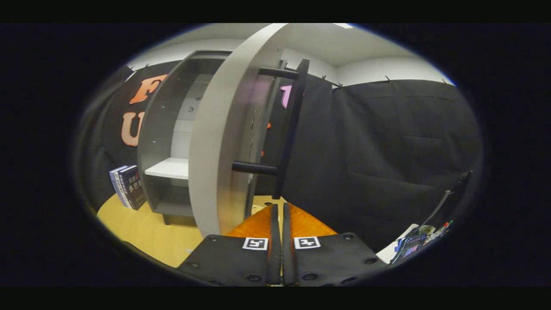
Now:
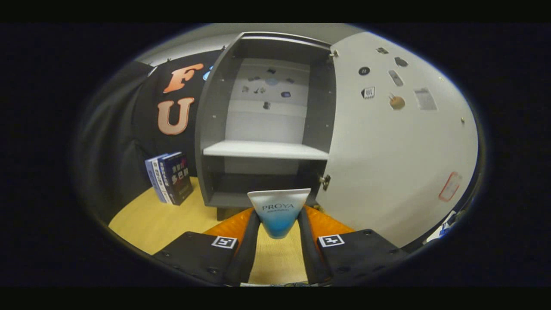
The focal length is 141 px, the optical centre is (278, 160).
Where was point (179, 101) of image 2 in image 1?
[139, 114]
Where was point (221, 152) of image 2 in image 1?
[156, 173]
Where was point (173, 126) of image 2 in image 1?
[133, 138]
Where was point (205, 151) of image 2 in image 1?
[145, 171]
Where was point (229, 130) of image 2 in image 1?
[174, 149]
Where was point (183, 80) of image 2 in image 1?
[147, 91]
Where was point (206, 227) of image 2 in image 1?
[154, 231]
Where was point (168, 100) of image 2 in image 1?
[132, 112]
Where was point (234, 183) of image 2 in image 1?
[176, 195]
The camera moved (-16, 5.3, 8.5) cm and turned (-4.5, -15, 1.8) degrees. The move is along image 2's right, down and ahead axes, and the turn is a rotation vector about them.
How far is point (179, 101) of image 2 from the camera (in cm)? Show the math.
Match in image 1: (139, 114)
Lens distortion: too large to triangulate
Depth ~ 71.1 cm
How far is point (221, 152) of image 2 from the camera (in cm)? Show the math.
Match in image 1: (156, 173)
Lens distortion: too large to triangulate
Depth ~ 36.8 cm
